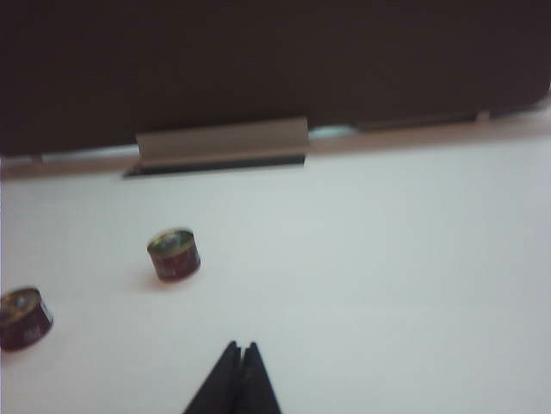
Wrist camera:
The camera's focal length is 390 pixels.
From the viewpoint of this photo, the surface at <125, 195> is 70 centimetres away.
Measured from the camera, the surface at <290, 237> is 50 centimetres away.
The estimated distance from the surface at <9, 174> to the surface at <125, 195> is 43 centimetres.
